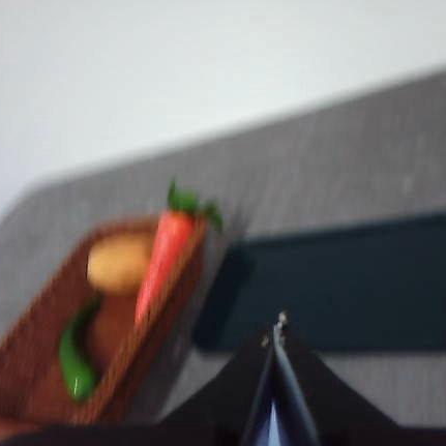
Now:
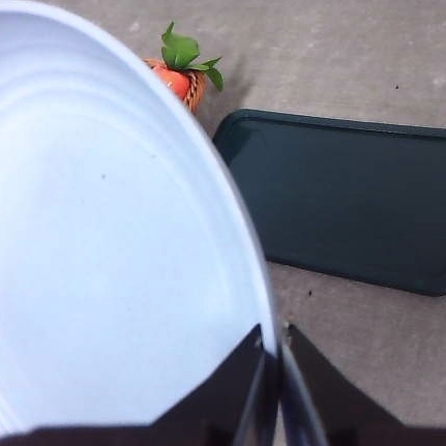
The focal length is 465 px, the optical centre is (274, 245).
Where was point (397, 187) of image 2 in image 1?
[391, 267]
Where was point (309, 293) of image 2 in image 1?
hidden
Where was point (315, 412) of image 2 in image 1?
on the gripper
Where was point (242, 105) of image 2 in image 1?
[243, 238]
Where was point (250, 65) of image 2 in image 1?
[247, 207]
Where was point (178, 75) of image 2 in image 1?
[184, 213]
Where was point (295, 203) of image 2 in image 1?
[300, 300]
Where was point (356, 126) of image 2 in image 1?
[344, 230]
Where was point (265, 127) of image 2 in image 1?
[265, 248]
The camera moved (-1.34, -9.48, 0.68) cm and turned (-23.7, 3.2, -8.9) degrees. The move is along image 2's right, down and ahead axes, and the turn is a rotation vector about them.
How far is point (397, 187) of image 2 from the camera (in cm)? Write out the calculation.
Same point in image 1: (391, 267)
Lens distortion: small
Corrected for the turn = (391, 267) rotated by (23.7, -3.2, 8.9) degrees = (380, 86)
Disparity in y = 86 - 187 = -101 px
Pixels from centre = 86 - 245 = -159 px
Depth = (focal length · move down - pixels from centre · move ahead) / disparity = (465 · (-9.48) - (-159) · 0.68) / (-101) = (-4408.2 - (-108.12)) / (-101) = -4300.08 / (-101) = 42.6 cm
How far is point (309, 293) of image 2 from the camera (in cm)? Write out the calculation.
Same point in image 1: hidden, so can't triangulate
Estimated depth ≈ 40.1 cm
